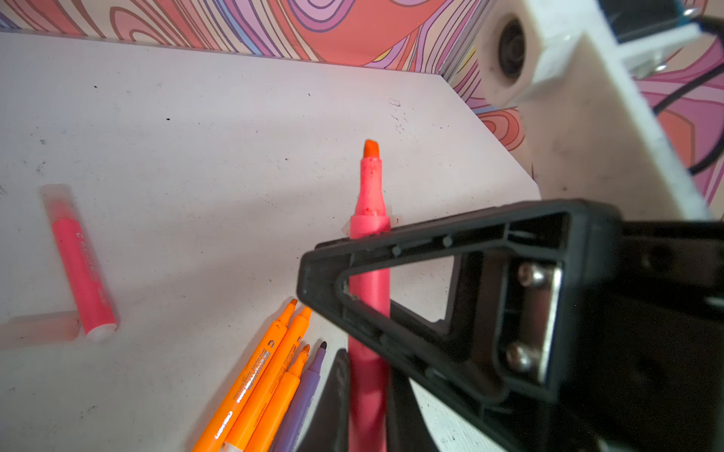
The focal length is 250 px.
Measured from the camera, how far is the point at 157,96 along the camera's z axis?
1.032ft

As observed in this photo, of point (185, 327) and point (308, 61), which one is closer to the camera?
point (185, 327)

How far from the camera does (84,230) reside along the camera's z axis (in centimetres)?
21.6

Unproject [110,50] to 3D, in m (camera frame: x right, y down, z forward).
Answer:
(-0.327, -0.205, 0.324)

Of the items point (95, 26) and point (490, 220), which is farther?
point (95, 26)

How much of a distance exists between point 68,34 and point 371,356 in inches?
20.93

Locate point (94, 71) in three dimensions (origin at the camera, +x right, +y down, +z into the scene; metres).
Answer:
(-0.321, -0.166, 0.299)

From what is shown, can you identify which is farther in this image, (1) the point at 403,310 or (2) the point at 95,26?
(2) the point at 95,26

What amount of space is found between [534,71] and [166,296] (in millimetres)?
277

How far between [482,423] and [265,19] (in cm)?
56.6

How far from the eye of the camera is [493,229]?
2.83 inches

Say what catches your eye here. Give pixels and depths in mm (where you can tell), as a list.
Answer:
- purple pen (301, 403): 202 mm
- loose pen cap (39, 329)
- clear cap (59, 199)

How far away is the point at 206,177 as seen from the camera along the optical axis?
28.4 centimetres

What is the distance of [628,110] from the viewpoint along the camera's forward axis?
0.225 ft

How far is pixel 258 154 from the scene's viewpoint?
1.079ft

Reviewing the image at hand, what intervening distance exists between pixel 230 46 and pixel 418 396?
0.563 m

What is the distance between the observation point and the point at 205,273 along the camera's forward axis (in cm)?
23.3

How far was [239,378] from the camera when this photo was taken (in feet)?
0.634
